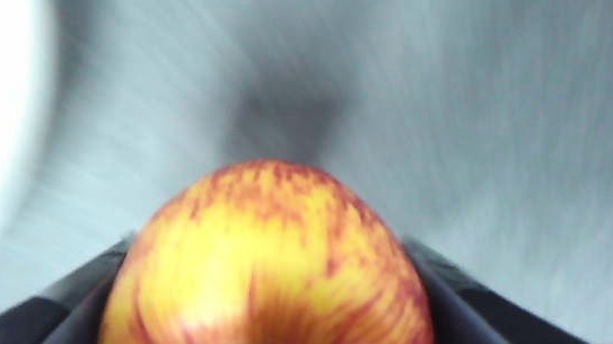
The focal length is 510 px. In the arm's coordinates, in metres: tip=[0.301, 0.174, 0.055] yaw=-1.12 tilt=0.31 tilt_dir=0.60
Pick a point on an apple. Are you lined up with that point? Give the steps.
Apple: at (265, 307)
Where the gripper would land: (268, 250)
Gap right in the picture ≈ 0.002 m
Gap up in the picture ≈ 0.005 m (as if seen from straight overhead; perspective puts the point's pixel below the landing spot)
Picture right, in the arm's axes = (cos(yaw), sin(yaw)) = (cos(-1.12), sin(-1.12)) = (0.436, -0.900)
Picture up, in the arm's axes = (-sin(yaw), cos(yaw)) = (0.900, 0.436)
Move = gap right × picture right + gap up × picture up = 0.002 × (0.436, -0.900) + 0.005 × (0.900, 0.436) = (0.005, 0.000) m
New position = tip + move = (0.301, 0.174) + (0.005, 0.000) = (0.306, 0.174) m
Length of the move = √(0.005² + 0.000²) = 0.005 m
Lined up (within 0.02 m)? 0.005 < 0.02, so yes
